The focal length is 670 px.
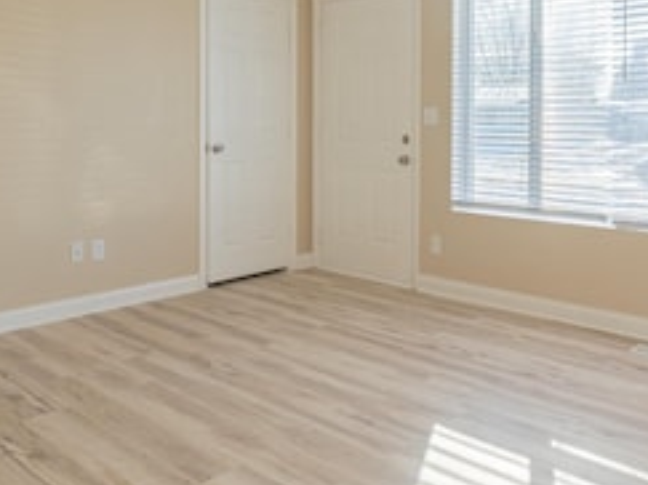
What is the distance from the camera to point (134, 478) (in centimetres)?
253

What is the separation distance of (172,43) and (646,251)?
3312 millimetres

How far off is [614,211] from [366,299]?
1745 millimetres

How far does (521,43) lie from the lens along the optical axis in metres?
4.05

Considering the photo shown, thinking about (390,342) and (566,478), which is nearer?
(566,478)

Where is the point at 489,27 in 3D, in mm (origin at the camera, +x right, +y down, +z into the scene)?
(1128, -1452, 4208)

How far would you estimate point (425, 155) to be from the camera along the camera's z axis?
4657 mm

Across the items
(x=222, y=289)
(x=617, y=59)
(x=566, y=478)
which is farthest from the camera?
(x=222, y=289)

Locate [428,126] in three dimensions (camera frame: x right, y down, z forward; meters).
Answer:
(0.76, -0.84, 4.60)

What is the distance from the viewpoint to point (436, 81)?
4489mm

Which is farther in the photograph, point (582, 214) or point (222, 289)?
point (222, 289)

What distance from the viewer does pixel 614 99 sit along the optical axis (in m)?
3.63

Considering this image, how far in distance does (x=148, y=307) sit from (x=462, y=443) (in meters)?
2.55

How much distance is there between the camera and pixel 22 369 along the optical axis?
11.7 ft

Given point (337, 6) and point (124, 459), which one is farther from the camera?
point (337, 6)

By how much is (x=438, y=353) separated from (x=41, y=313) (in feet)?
7.69

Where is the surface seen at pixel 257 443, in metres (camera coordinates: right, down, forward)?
(-0.22, 0.72, 2.72)

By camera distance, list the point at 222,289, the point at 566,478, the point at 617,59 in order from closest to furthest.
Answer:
the point at 566,478
the point at 617,59
the point at 222,289

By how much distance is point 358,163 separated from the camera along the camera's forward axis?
5137 millimetres

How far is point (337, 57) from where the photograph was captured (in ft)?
16.8

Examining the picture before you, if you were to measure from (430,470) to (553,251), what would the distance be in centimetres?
202

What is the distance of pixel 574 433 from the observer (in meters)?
2.68

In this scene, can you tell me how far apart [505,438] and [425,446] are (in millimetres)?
320
